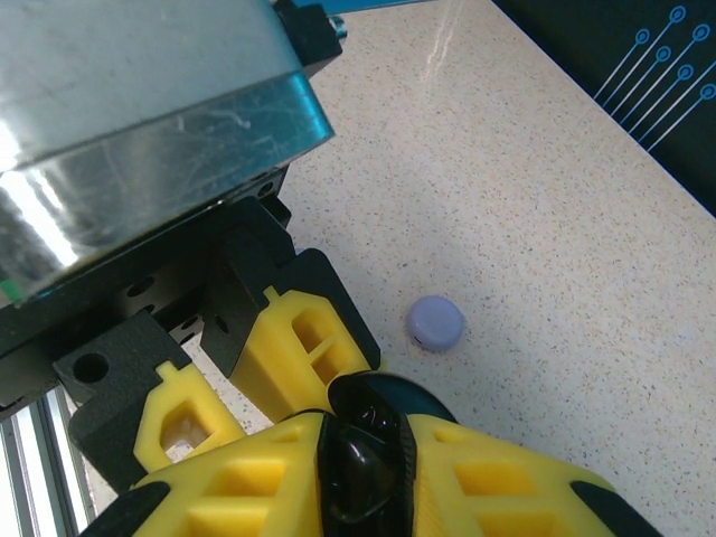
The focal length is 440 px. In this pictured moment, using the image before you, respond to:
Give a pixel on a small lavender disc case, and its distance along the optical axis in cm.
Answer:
[434,322], 37.6 cm

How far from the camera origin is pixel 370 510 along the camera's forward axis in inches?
3.25

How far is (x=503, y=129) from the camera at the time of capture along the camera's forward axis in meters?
0.55

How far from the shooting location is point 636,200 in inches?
20.82

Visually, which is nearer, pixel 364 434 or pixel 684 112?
pixel 364 434

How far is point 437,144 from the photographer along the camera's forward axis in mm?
516

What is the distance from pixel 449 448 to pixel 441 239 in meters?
0.39

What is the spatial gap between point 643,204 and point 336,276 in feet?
1.78

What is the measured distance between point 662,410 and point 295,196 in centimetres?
39.8

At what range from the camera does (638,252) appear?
1.595 feet

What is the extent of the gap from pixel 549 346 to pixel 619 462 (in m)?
0.11

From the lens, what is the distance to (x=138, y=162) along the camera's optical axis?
0.04 metres

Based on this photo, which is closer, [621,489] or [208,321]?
[208,321]

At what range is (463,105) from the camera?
22.12 inches

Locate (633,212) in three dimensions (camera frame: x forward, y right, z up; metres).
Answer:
(0.518, 0.327, 0.073)

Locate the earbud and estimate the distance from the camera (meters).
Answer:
(364, 453), 0.082 meters

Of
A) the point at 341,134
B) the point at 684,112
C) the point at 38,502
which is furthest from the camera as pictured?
the point at 684,112

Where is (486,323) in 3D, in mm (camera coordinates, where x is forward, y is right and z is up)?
(406, 117, -47)

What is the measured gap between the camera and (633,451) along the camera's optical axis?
0.37 metres
